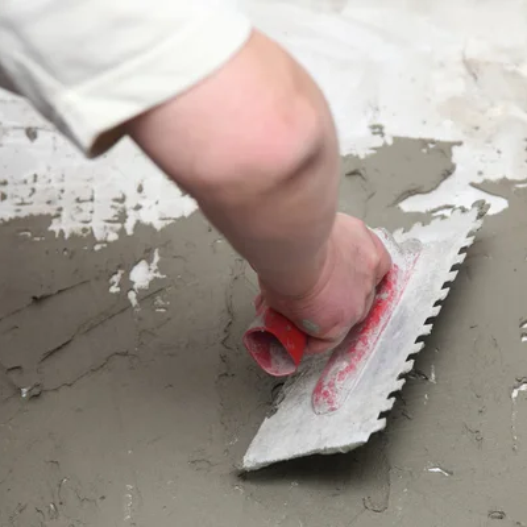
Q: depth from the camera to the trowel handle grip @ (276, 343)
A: 101.1 cm.
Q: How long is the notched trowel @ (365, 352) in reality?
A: 25.9 cm.
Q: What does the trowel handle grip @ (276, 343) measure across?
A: 4.0 cm.
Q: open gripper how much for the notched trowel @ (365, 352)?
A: 11.6 cm.
